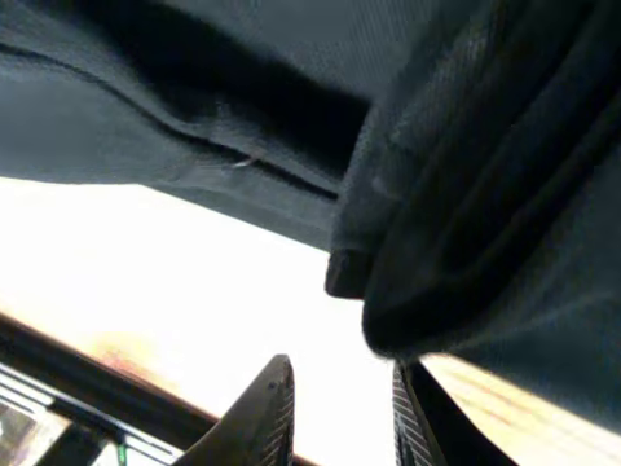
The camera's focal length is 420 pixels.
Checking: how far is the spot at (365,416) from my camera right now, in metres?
Roughly 0.186 metres.
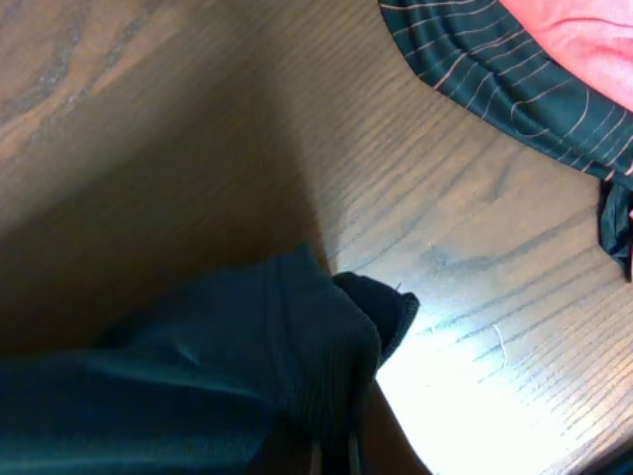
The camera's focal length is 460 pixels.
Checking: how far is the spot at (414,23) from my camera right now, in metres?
Roughly 0.232 metres.
